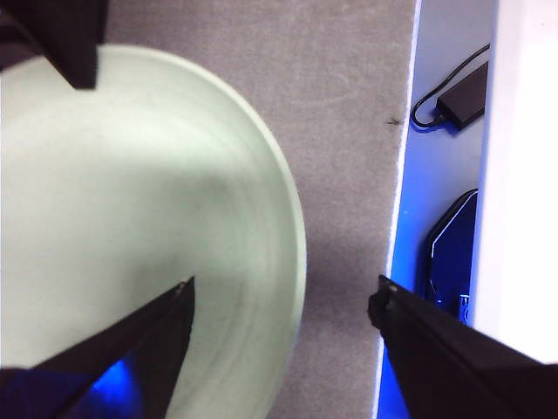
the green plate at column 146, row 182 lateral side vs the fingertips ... left
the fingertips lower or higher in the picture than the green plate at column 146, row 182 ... lower
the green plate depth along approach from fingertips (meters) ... 0.07
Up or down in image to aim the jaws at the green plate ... up
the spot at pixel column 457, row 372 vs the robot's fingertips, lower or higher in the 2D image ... lower
